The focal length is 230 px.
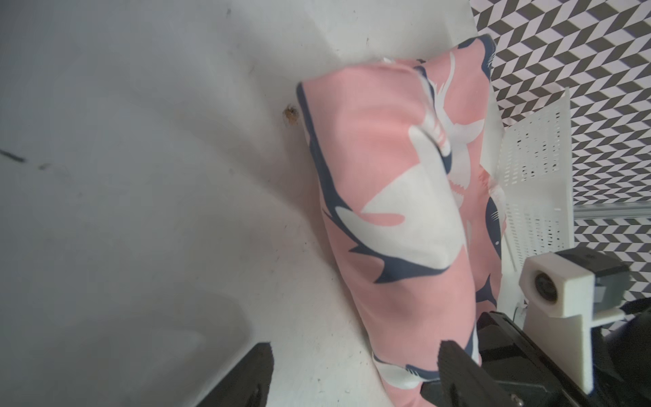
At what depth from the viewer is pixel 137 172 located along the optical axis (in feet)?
0.26

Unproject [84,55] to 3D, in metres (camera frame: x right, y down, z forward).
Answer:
(-0.077, -0.045, 0.070)

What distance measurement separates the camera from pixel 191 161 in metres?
0.09

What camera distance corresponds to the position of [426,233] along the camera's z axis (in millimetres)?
99

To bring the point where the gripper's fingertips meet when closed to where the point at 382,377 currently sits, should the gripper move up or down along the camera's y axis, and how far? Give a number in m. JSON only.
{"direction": "down", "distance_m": 0.060}

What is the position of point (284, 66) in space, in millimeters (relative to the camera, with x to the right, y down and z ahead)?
(-27, -71, 118)

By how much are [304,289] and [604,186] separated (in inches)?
33.74

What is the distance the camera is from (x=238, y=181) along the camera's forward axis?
10.3 cm

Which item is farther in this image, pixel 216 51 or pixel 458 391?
pixel 216 51

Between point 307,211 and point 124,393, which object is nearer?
point 124,393

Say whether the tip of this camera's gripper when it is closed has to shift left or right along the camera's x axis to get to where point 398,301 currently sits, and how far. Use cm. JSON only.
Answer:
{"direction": "right", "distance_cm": 3.1}

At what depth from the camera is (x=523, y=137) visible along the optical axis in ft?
1.43

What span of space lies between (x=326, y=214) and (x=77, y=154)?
84mm

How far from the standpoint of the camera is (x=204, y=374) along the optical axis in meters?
0.09

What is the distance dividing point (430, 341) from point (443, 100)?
15.8 cm

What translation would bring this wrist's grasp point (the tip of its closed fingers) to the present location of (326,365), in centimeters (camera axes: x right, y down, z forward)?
(-0.7, 3.8, 4.5)

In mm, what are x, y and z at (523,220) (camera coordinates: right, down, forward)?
(342, 14, 419)

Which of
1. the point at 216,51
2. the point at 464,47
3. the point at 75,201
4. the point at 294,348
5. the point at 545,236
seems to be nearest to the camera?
the point at 75,201

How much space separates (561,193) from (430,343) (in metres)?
0.38

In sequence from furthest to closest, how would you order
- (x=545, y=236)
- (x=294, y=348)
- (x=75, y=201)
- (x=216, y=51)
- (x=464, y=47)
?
(x=545, y=236) > (x=464, y=47) > (x=294, y=348) > (x=216, y=51) > (x=75, y=201)

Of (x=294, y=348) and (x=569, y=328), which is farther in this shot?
(x=569, y=328)

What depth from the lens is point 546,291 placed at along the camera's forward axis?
0.15 metres

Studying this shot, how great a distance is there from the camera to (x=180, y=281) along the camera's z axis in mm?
88

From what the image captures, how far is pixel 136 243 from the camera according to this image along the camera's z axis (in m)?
0.08

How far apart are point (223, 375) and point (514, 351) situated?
20.5 cm

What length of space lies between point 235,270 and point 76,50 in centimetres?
8.5

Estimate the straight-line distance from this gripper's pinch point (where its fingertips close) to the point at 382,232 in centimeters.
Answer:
4.7
